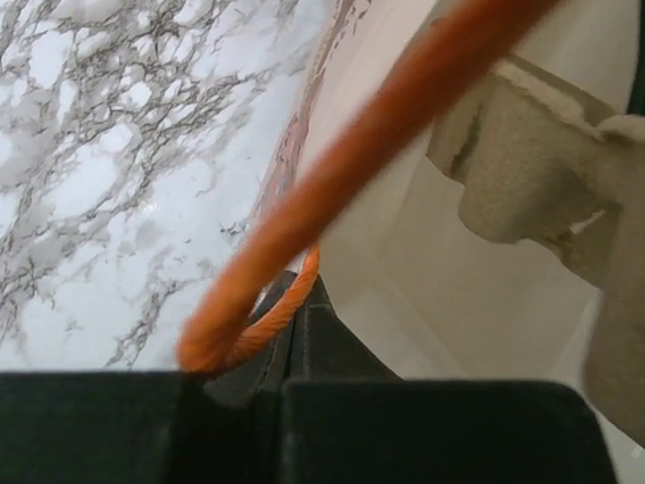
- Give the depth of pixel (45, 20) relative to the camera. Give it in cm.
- Roughly 47.4 cm.
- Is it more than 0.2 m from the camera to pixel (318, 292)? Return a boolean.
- false
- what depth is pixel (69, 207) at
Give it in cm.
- 47.6 cm.
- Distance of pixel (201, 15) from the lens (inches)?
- I'd estimate 17.8 in.
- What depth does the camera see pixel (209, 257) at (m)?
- That's 0.458 m.
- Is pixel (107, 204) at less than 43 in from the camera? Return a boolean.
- true
